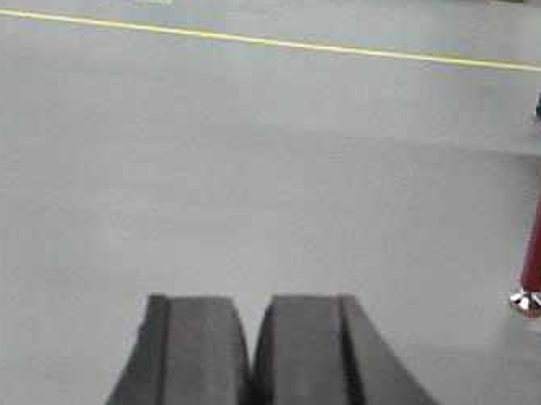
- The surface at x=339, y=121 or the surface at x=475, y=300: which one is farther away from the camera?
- The surface at x=339, y=121.
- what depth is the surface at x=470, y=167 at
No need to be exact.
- 2.4 meters.
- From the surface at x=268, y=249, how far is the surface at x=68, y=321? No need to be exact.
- 0.5 meters.
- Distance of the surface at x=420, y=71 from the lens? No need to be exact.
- 3.3 meters.
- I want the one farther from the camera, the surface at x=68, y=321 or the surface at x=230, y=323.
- The surface at x=68, y=321.
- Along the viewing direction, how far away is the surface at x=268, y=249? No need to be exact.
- 1.9 meters.
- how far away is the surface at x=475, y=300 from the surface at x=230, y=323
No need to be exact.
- 1.8 meters.
